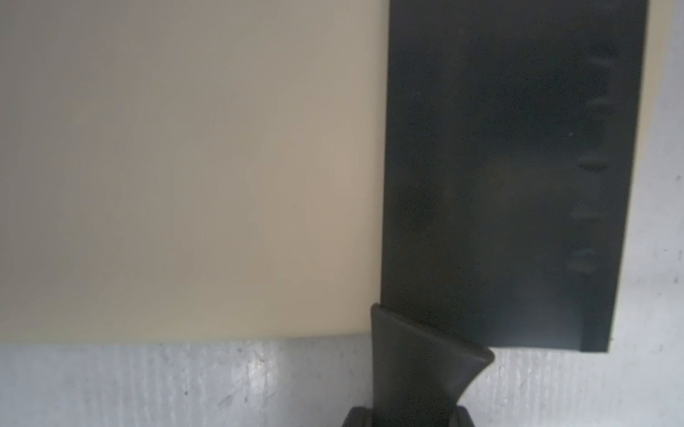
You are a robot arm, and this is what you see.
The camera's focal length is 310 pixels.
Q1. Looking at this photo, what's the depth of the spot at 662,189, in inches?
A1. 3.6 in, roughly.

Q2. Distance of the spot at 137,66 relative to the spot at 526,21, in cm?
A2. My estimate is 10.3 cm.

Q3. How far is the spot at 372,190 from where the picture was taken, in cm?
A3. 8.9 cm.

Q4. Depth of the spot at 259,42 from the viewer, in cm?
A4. Looks like 8.4 cm.

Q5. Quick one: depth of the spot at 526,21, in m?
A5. It's 0.082 m away.

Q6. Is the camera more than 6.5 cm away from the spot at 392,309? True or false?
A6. True.

